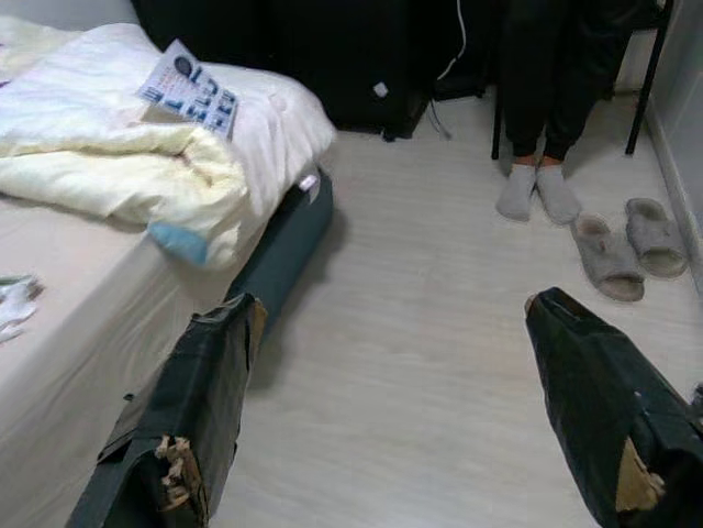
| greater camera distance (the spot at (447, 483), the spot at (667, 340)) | the spot at (667, 340) |
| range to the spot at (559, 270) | 44 in |
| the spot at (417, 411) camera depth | 35 in |
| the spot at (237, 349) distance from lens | 3 in |
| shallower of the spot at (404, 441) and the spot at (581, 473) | the spot at (581, 473) |
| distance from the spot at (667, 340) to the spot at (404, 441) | 23 in |
